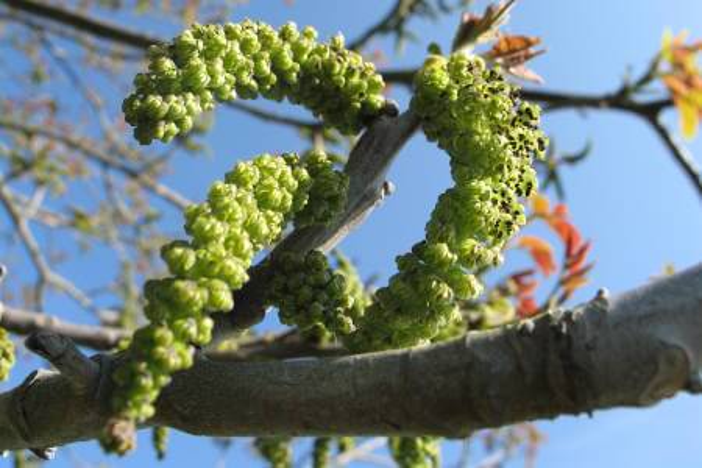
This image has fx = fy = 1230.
[request] Next: the catkin cluster seen at x=467, y=206 or the green catkin seen at x=205, y=275, which is closer to the camera? Use a full sentence.
[reply] Checking the catkin cluster seen at x=467, y=206 against the green catkin seen at x=205, y=275, the one with less depth is the green catkin.
[request] Give me the width of the green catkin seen at x=205, y=275, please. Use a full sentence.
[reply] Edge to edge, the green catkin seen at x=205, y=275 spans 0.6 in.
[request] How wide does the hand have to open to take the catkin cluster seen at x=467, y=206? Use a full sentence.
[reply] The true width of the catkin cluster seen at x=467, y=206 is 0.7 in.
